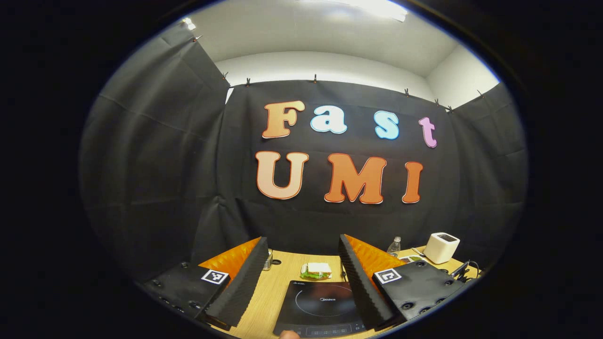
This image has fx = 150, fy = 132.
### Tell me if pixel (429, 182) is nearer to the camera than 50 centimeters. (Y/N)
N.

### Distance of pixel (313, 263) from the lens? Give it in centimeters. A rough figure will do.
58

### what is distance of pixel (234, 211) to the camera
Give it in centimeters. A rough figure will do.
86

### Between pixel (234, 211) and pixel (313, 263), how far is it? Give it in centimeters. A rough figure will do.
59

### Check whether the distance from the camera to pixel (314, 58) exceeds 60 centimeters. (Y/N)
Y.

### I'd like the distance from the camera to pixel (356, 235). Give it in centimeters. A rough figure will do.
72

